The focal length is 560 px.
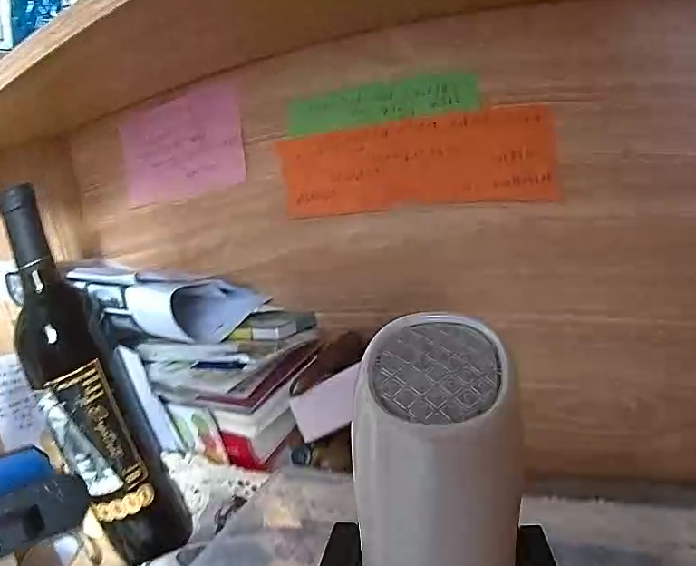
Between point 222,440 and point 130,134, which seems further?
point 130,134

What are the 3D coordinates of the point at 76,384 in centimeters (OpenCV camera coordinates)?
(-18.3, 5.7, 33.9)

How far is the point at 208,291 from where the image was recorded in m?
0.428

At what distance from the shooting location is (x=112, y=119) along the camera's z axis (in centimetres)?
49.3

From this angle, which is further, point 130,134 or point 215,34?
point 130,134

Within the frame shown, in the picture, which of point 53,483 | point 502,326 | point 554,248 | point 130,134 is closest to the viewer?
point 53,483

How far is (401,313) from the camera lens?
41.9 cm

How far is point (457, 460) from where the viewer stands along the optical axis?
0.304 feet

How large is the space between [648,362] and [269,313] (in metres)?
0.294

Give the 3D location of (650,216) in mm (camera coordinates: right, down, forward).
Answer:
(184, -49, 312)

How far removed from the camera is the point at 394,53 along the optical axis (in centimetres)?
35.9

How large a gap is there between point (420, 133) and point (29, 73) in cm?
24.7

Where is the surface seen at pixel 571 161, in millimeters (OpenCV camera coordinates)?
(135, -82, 328)

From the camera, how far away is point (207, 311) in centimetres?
43.0

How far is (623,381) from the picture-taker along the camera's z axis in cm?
34.8

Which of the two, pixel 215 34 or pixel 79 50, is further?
pixel 215 34

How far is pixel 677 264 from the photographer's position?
311 millimetres

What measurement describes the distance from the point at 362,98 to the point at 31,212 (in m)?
0.237

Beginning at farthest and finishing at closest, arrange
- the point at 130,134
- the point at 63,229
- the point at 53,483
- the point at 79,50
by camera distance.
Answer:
the point at 63,229 > the point at 130,134 > the point at 79,50 > the point at 53,483

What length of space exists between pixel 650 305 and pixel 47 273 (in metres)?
0.401

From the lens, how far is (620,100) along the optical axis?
0.300 metres

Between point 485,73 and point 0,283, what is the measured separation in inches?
16.74

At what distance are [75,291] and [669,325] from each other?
0.399 m
